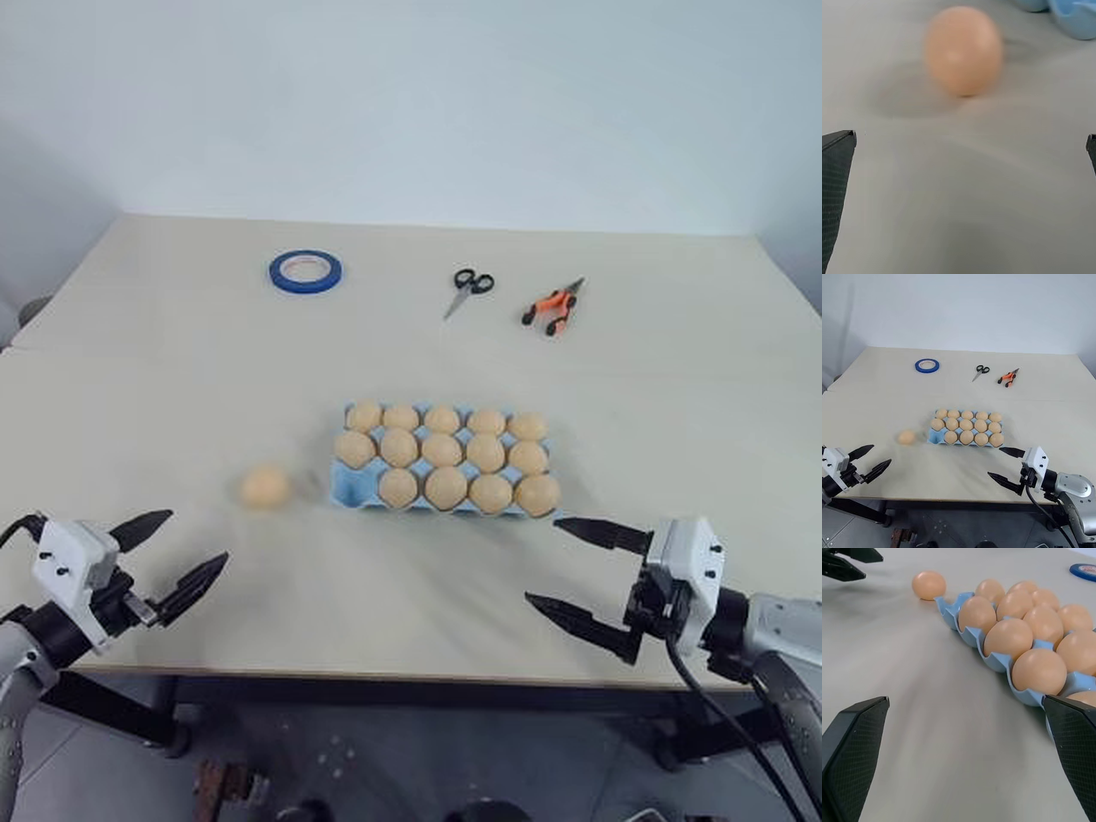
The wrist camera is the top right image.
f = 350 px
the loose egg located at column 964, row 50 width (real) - 0.04 metres.
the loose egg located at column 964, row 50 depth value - 0.16 metres.
